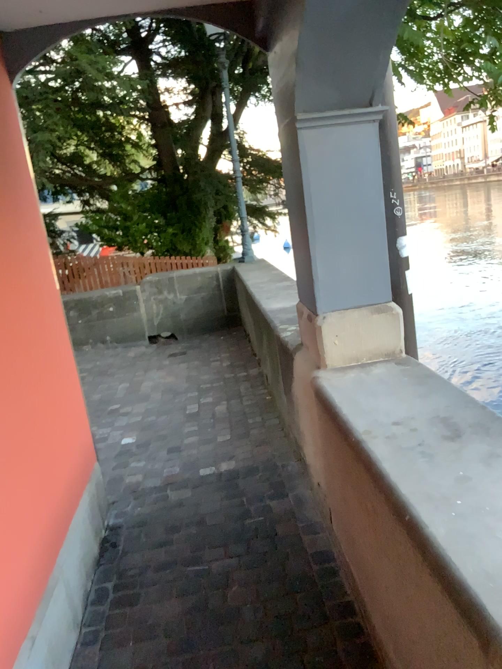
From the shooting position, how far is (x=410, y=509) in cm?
118

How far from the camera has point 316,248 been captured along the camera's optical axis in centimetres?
214

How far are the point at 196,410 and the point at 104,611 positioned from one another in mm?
2039

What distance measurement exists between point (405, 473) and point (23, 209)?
1681mm

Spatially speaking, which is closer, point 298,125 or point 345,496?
point 345,496

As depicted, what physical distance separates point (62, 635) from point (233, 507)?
0.93 m

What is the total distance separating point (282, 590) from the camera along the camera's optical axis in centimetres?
201

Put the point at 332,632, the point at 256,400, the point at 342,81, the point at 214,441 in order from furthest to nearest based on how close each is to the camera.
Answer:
the point at 256,400 → the point at 214,441 → the point at 342,81 → the point at 332,632

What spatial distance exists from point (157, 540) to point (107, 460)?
929 mm

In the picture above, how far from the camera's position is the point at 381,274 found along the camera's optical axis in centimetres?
218

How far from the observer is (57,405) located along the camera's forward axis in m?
2.28

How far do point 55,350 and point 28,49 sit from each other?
1248 millimetres

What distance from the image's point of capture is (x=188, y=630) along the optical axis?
74.8 inches

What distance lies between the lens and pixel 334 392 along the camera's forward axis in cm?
191

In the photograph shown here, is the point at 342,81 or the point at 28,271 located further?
the point at 28,271

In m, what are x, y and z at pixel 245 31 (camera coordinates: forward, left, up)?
(2.28, 0.02, 1.21)

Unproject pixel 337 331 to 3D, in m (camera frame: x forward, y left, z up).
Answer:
(2.20, -0.34, -0.02)

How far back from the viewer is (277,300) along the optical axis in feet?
12.9

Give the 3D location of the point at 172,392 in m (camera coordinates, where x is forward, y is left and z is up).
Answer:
(4.55, 0.63, -0.53)

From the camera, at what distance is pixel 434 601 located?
3.43 ft

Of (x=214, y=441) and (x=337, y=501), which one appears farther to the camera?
(x=214, y=441)

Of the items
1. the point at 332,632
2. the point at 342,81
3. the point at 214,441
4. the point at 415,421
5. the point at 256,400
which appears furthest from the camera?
the point at 256,400

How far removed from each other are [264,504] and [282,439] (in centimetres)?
71
